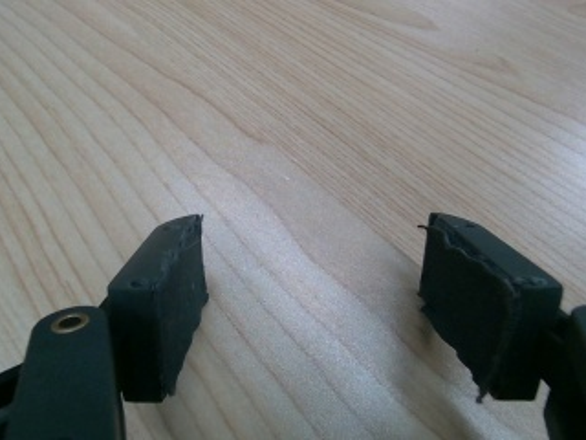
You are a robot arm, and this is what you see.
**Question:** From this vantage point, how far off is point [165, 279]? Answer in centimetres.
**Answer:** 6.7 centimetres

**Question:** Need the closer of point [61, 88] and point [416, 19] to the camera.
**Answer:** point [61, 88]

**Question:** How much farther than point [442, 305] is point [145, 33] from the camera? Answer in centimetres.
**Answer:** 7.8 centimetres

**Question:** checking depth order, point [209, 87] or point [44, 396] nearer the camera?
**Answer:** point [44, 396]

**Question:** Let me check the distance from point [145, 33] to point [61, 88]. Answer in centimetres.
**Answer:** 4.2 centimetres

